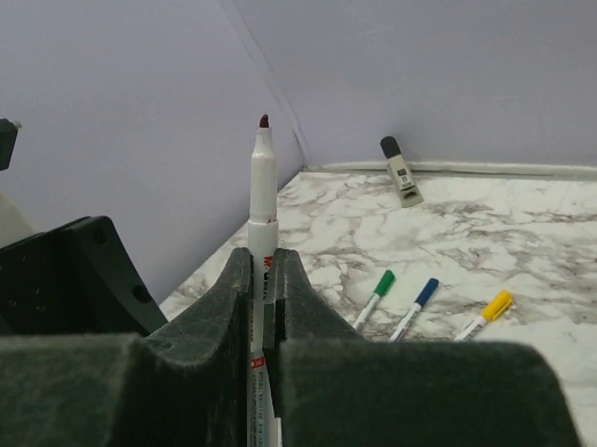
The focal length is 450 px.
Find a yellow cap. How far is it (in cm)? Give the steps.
Location: (502, 302)
Endpoints: (485, 318), (509, 293)
Size in pixels = √((509 - 485)² + (318 - 293)²) = 35 px
Real size ≈ 3.8 cm
Distance from the camera = focal length · real size / size in pixels = 450 · 3.8 / 35 = 48.9 cm
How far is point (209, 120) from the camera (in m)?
0.836
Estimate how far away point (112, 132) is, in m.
0.716
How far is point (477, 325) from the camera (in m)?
0.459
